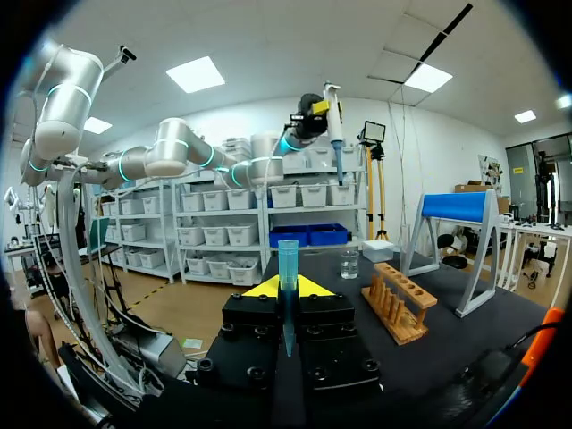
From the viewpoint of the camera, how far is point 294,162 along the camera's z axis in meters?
2.02

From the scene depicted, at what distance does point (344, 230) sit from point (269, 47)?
2.21 metres

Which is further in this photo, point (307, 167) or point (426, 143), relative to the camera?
point (426, 143)

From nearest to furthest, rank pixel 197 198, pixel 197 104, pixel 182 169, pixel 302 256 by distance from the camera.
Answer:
pixel 182 169
pixel 302 256
pixel 197 198
pixel 197 104

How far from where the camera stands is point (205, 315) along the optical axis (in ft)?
4.82

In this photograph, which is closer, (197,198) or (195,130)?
(197,198)

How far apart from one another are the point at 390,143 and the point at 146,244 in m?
3.99

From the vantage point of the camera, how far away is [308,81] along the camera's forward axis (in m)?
2.15

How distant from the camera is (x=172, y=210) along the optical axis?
7.891ft

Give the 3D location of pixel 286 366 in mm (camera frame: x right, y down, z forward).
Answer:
(-6, 259, 227)

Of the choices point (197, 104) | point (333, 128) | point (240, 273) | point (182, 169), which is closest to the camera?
point (333, 128)

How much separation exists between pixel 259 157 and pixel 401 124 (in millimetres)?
2981

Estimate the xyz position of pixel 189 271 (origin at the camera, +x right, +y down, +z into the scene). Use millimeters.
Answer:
(-1447, 902, 2325)

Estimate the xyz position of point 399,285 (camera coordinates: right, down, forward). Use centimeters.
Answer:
(22.4, 15.8, 31.7)

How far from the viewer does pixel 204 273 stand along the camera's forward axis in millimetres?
2158

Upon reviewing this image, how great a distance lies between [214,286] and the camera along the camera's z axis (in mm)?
2116

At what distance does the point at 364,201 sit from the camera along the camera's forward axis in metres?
2.39

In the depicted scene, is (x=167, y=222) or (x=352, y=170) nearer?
(x=352, y=170)

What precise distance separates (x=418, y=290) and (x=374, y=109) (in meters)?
3.02

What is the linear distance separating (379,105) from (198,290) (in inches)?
147.92

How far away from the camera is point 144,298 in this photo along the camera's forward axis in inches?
60.46

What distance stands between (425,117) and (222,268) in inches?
159.08

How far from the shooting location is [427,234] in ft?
7.95
